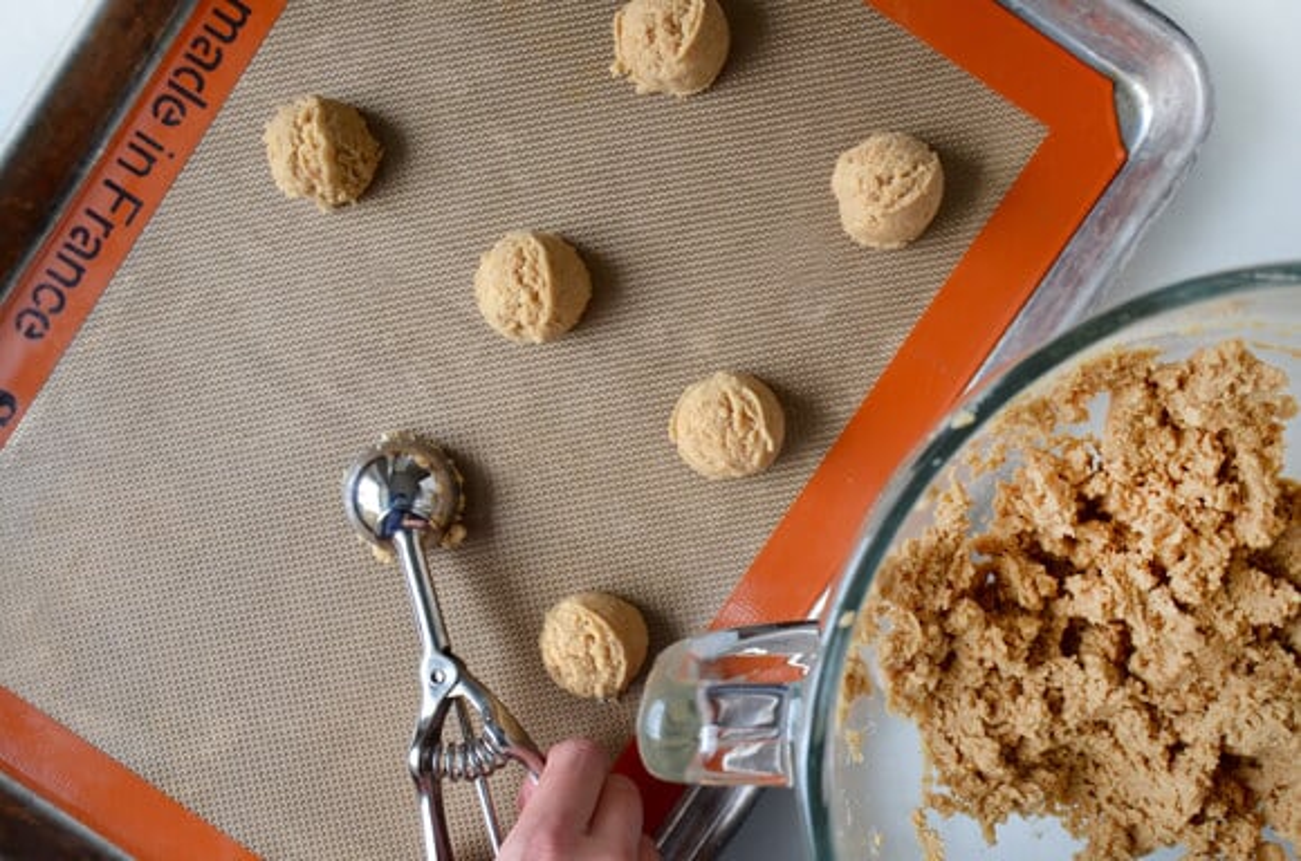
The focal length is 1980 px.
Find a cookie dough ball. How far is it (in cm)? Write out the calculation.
Position in the image: (887, 189)
Opposite edges: (864, 245), (909, 135)
Span in the image = √((909 - 864)² + (245 - 135)²) = 119 px
True span ≈ 4.2 cm
Distance = focal length × true span / span in the image = 1980 × 4.2 / 119 = 69.9 cm
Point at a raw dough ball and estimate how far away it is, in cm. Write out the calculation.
Position in the image: (321, 151)
Opposite edges: (272, 119), (368, 184)
Span in the image = √((368 - 272)² + (184 - 119)²) = 116 px
True span ≈ 4.3 cm
Distance = focal length × true span / span in the image = 1980 × 4.3 / 116 = 73.4 cm
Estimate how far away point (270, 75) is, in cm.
74.3
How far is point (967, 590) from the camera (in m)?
0.625
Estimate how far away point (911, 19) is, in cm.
72.1
